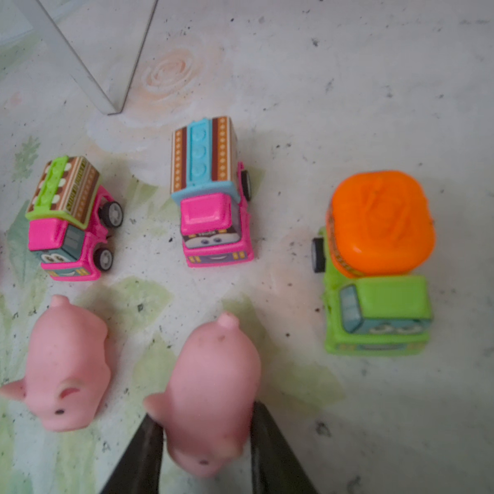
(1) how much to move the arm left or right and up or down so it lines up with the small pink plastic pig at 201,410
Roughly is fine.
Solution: 0 mm to the left; 14 mm up.
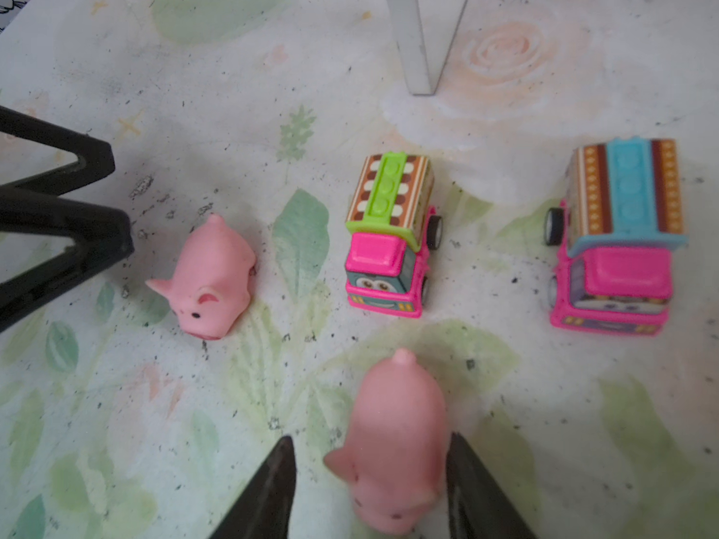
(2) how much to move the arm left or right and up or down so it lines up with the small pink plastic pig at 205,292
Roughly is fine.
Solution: 62 mm to the left; 22 mm up.
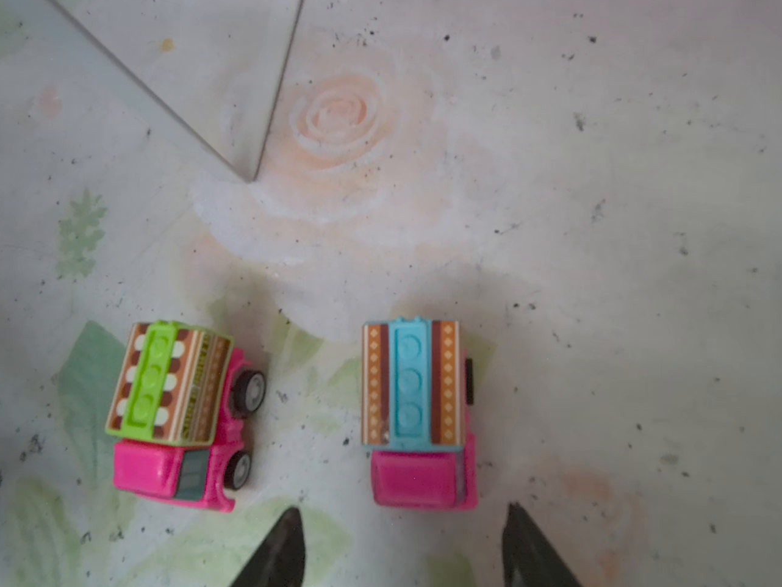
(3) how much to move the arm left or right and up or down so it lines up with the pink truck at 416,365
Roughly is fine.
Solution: 4 mm to the right; 29 mm up.
